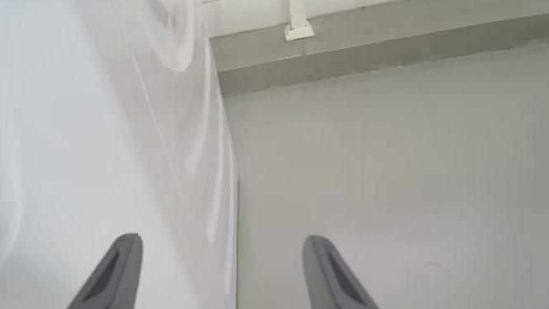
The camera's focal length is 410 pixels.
> Check whether the distance from the camera to pixel (230, 280) exceeds 0.69 metres. (Y/N)
N.
> How far from the camera would you say the washing machine at (54, 132) is?
0.224 metres.
> Relative to the camera, is pixel (384, 276) farther off than pixel (508, 104)? (Y/N)
N.
> I'd like to know which is nearer the camera: pixel (153, 16) or pixel (347, 226).
Pixel (153, 16).
> Looking at this photo, is pixel (232, 2) farther from the camera than pixel (242, 275)? (Y/N)
Y.
> Give me the direct distance from pixel (508, 104) to the washing machine at (54, 132).
0.776 metres.
